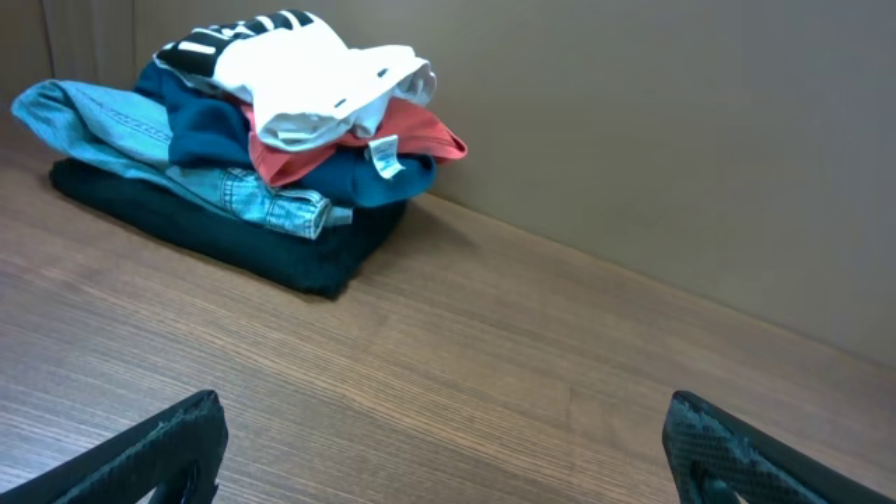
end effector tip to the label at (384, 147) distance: 0.348 m
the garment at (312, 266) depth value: 0.374 m
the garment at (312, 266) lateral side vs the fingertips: left
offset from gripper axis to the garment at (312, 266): left 0.112 m, then down 0.102 m
